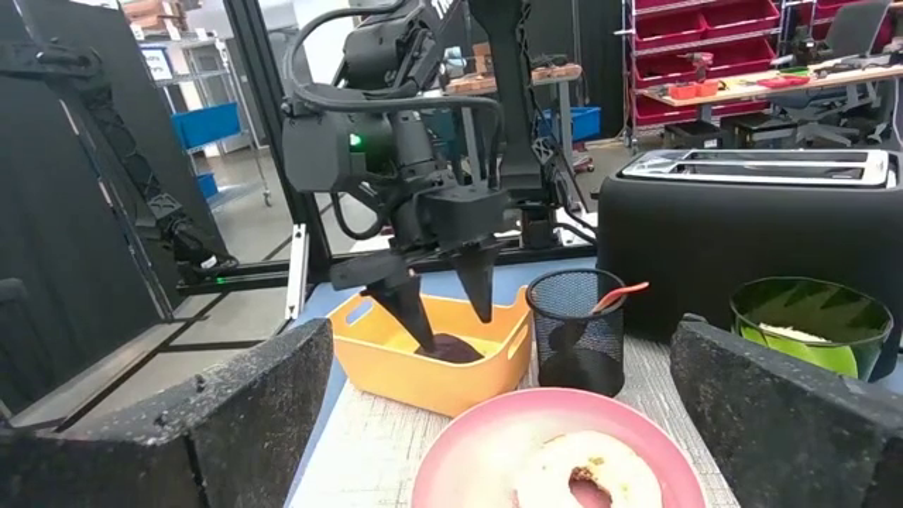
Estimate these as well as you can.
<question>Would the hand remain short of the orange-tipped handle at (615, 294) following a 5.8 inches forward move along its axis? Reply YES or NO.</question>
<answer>YES</answer>
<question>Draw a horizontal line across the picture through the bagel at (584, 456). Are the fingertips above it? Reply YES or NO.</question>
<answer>YES</answer>
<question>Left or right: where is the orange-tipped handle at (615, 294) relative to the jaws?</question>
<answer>right</answer>
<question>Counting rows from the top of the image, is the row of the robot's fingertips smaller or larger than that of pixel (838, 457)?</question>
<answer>smaller</answer>
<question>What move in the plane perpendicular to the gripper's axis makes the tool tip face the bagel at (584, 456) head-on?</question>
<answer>right 3 inches, down 8 inches</answer>
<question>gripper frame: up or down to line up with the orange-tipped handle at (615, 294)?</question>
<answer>down</answer>
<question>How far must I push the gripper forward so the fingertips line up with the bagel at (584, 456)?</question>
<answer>roughly 6 inches</answer>
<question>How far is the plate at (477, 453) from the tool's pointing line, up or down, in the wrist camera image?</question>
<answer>down 9 inches</answer>
